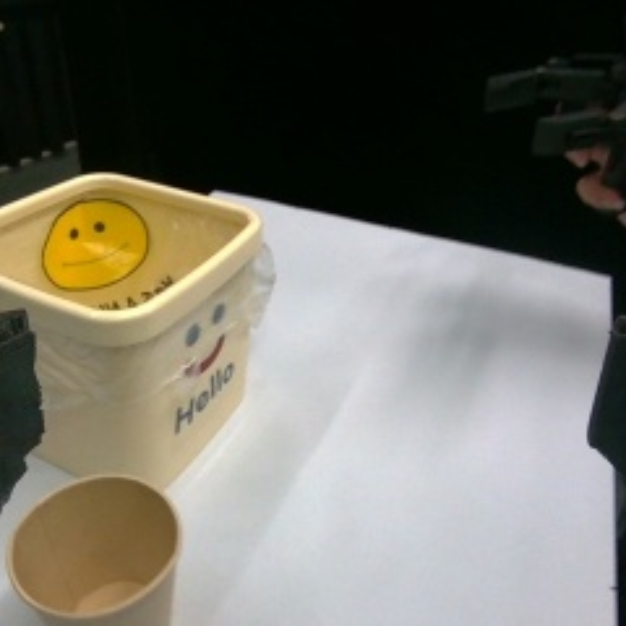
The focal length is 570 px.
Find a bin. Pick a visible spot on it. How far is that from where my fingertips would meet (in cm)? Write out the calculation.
Where the fingertips would meet: pixel (309, 350), depth ≈ 11.4 cm
Bin: pixel (129, 259), depth ≈ 45.2 cm
Forward = object depth - fingertip depth = 45.2 - 11.4 = 33.8 cm
Right of the fingertips ≈ -11.5 cm
Down from the fingertips ≈ -5.1 cm
Straight-line distance = √(forward² + right² + down²) = √(33.8² + (-11.5)² + (-5.1)²) = 36.1 cm
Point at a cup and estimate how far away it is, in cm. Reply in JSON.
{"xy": [92, 546], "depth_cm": 29.3}
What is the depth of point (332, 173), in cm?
105.7
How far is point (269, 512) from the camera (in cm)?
36.0
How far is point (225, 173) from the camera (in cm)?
124.0
